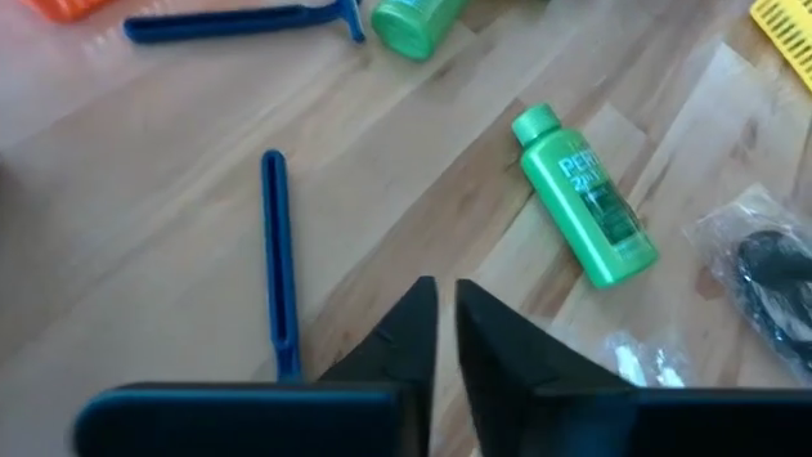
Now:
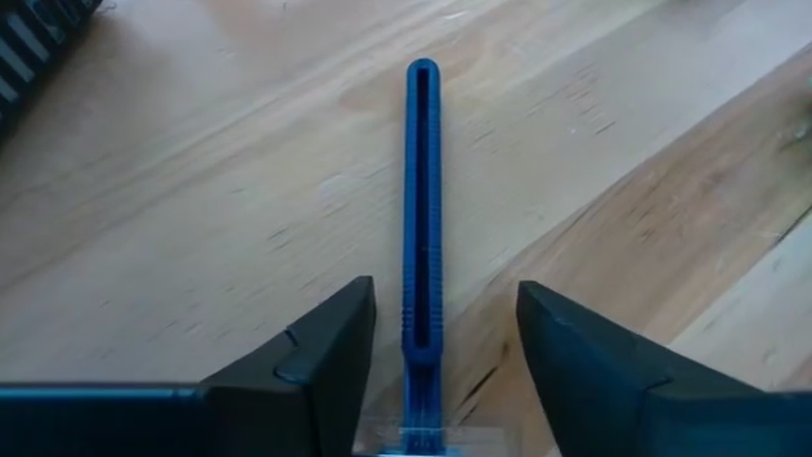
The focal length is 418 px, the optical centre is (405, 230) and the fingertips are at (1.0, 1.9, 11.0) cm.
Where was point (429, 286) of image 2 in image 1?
[285, 301]
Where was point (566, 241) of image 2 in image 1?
[379, 256]
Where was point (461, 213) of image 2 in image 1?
[305, 254]
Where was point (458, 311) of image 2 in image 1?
[312, 318]
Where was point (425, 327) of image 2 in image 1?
[283, 327]
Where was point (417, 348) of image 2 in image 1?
[279, 340]
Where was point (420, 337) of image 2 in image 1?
[281, 333]
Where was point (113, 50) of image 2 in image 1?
[10, 186]
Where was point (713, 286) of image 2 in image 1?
[468, 267]
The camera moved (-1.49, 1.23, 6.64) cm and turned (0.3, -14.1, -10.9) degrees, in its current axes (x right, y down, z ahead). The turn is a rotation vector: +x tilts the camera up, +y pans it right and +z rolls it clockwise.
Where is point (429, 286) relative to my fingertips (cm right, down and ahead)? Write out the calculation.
Match in image 1: (285, 301)
Lens distortion: small
Without the rotation = (285, 301) rotated by (-0.3, 14.1, 10.9) degrees = (380, 287)
Parallax in x = 380 - 429 = -49 px
Pixels from centre = 380 - 405 = -25 px
Depth = (focal length * move right - pixels from centre * move ahead) / parallax = (418 * (-1.49) - (-25) * 6.64) / (-49) = (-622.82 - (-166)) / (-49) = -456.82 / (-49) = 9.3 cm
Right of the camera = (x - centre x) * depth / focal length = (429 - 405) * 9.3 / 418 = 0.5 cm
Down from the camera = (y - centre y) * depth / focal length = (286 - 230) * 9.3 / 418 = 1.2 cm
Offset = (right, down, depth) - fingertips = (0.5, 1.2, 9.3) - (1.0, 1.9, 11.0) = (-0.5, -0.7, -1.7) cm
Between the fingers? maybe
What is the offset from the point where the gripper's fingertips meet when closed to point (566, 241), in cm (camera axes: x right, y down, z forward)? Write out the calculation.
Match in image 1: (379, 256)
Lens distortion: small
Without the rotation = (379, 256) rotated by (-0.3, 14.1, 10.9) degrees = (477, 263)
Parallax in x = 477 - 566 = -89 px
Pixels from centre = 477 - 405 = 72 px
Depth = (focal length * move right - pixels from centre * move ahead) / parallax = (418 * (-1.49) - 72 * 6.64) / (-89) = (-622.82 - 478.08) / (-89) = -1100.9 / (-89) = 12.4 cm
Right of the camera = (x - centre x) * depth / focal length = (566 - 405) * 12.4 / 418 = 4.8 cm
Down from the camera = (y - centre y) * depth / focal length = (241 - 230) * 12.4 / 418 = 0.3 cm
Offset = (right, down, depth) - fingertips = (4.8, 0.3, 12.4) - (1.0, 1.9, 11.0) = (3.8, -1.6, 1.4) cm
Between the fingers? no
